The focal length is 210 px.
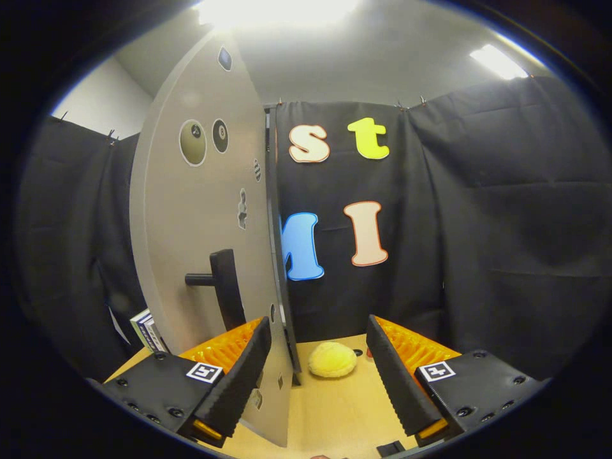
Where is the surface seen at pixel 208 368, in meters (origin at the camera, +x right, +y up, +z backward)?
(-0.045, -0.069, -0.064)

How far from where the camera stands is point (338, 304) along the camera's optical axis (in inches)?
30.84

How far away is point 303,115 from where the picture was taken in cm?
81.1

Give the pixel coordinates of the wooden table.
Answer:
[329, 414]

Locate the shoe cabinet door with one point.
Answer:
[199,235]

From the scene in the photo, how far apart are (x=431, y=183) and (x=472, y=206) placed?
225mm

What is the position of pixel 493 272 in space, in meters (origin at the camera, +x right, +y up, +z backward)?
(0.692, -0.177, -0.528)

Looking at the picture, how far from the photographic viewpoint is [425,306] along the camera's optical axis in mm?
743

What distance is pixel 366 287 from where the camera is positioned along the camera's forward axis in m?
0.788

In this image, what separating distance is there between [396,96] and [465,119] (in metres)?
0.465

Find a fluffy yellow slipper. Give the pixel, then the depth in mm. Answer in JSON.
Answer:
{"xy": [332, 359], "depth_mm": 514}

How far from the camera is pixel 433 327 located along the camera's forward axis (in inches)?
28.56

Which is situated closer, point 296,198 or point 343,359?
point 343,359

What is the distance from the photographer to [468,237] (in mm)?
631

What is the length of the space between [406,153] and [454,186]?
281mm

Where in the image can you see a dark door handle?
[224,287]

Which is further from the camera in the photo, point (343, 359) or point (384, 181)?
point (384, 181)

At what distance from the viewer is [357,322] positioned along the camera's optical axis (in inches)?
30.85

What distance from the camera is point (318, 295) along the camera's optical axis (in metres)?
0.780

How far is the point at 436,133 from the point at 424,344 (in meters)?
1.002
